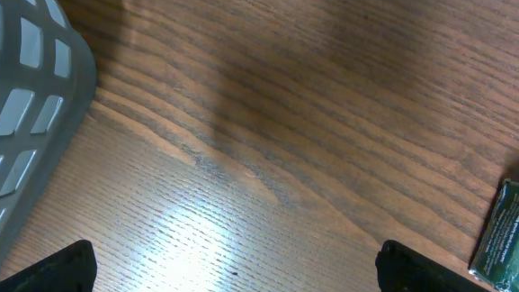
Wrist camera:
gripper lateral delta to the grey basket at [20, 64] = 8.8 cm to the left
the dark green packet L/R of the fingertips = right
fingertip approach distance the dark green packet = 5.5 cm
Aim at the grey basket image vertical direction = up
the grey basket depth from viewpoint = 12.0 cm
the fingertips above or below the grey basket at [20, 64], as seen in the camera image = below
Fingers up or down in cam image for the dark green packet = down
